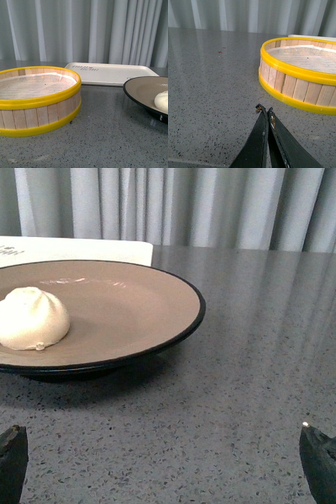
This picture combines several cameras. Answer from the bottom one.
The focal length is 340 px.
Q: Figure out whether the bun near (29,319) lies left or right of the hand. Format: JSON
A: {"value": "left"}
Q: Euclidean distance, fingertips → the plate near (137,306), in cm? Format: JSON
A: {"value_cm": 21.9}
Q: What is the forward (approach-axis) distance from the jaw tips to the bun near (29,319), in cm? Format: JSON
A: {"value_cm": 13.8}
